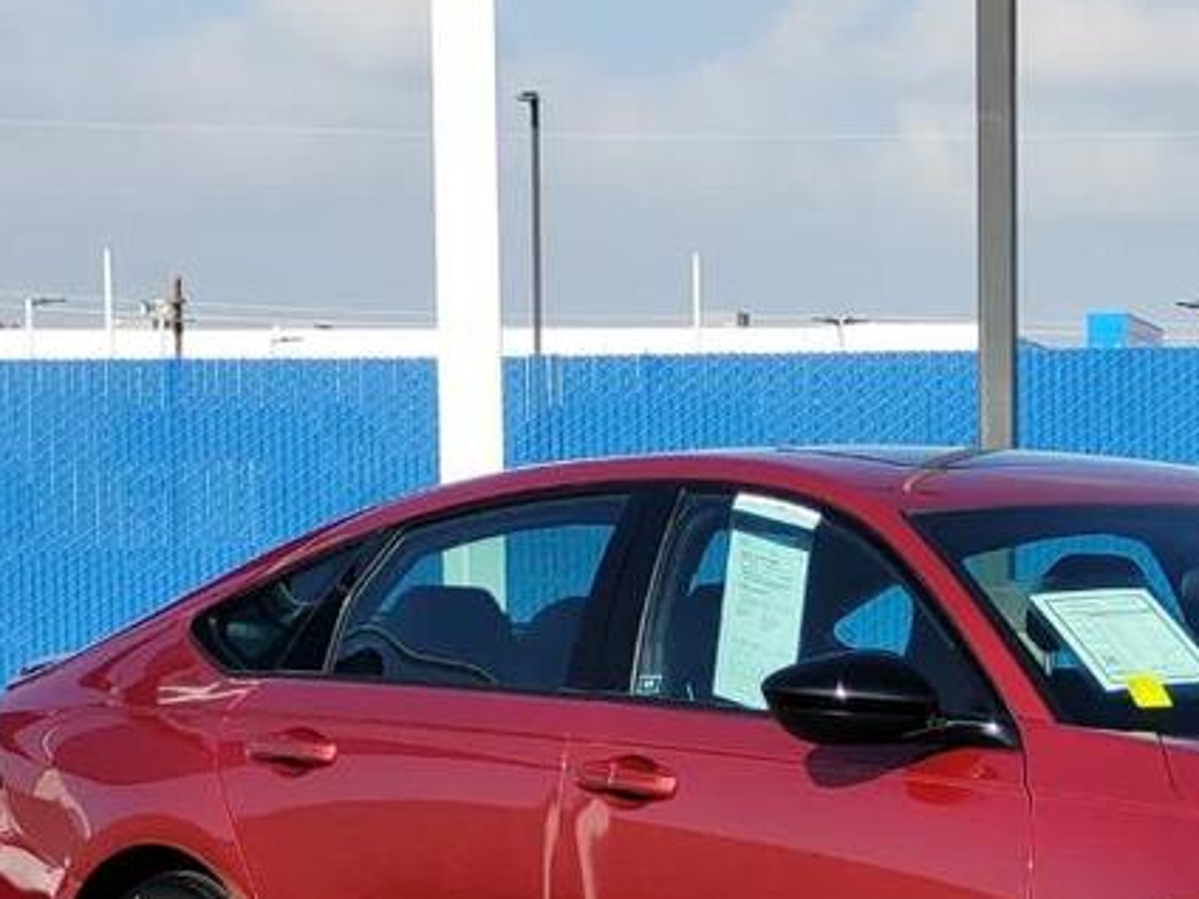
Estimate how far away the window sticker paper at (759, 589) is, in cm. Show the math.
Edges: (779, 499), (747, 709)
True size ≈ 39.4 cm
Size in pixels = √((779 - 747)² + (709 - 499)²) = 212 px
Focal length ≈ 4180 px
Distance from the camera = focal length × true size / size in pixels = 4180 × 39.4 / 212 = 776.8 cm
